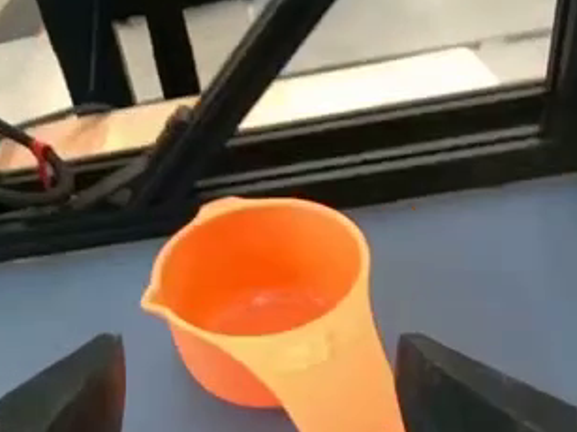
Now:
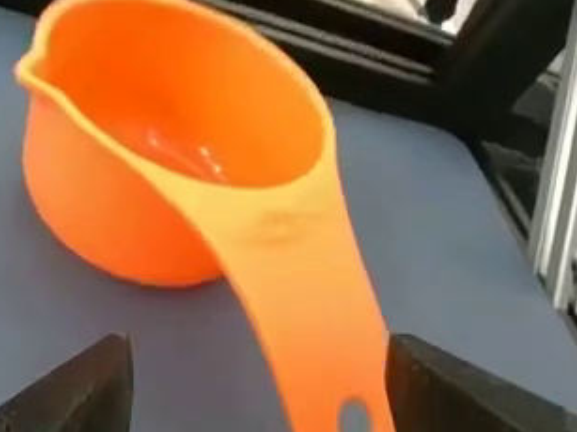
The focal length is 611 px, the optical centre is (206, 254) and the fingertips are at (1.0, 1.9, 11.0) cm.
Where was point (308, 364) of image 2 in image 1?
out of view
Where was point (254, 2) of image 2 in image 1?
[358, 143]
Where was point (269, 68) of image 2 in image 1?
[326, 223]
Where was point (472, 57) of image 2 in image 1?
[566, 98]
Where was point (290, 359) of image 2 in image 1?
out of view
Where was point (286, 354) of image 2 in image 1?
out of view
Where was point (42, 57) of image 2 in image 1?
[156, 288]
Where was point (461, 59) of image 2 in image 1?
[557, 105]
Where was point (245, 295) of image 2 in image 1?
[289, 411]
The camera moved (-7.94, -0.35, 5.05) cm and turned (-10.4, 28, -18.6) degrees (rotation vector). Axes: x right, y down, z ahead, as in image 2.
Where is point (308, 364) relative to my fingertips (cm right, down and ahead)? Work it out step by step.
Match in image 1: out of view, so can't triangulate
Estimated depth ≈ 11.9 cm
Right of the camera = (x - centre x) × depth / focal length = (308 - 206) × 11.9 / 611 = 2.0 cm
Down from the camera = (y - centre y) × depth / focal length = (364 - 254) × 11.9 / 611 = 2.1 cm
From the fingertips = (right, down, depth) - fingertips = (2.0, 2.1, 11.9) - (1.0, 1.9, 11.0) = (1.0, 0.2, 0.9) cm
Between the fingers? maybe
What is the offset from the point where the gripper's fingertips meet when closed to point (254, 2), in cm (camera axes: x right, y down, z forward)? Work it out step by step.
Match in image 1: (358, 143)
Lens distortion: small
With the camera's turn undone = (358, 143) rotated by (10.4, -28, 18.6) degrees = (106, 33)
Parallax in x = 106 - 254 = -148 px
Pixels from centre = 106 - 206 = -100 px
Depth = (focal length × move right - pixels from centre × move ahead) / parallax = (611 × (-7.94) - (-100) × 5.05) / (-148) = (-4851.34 - (-505)) / (-148) = -4346.34 / (-148) = 29.4 cm
Right of the camera = (x - centre x) × depth / focal length = (254 - 206) × 29.4 / 611 = 2.3 cm
Down from the camera = (y - centre y) × depth / focal length = (2 - 254) × 29.4 / 611 = -12.1 cm
From the fingertips = (right, down, depth) - fingertips = (2.3, -12.1, 29.4) - (1.0, 1.9, 11.0) = (1.3, -14.0, 18.4) cm
Between the fingers? no
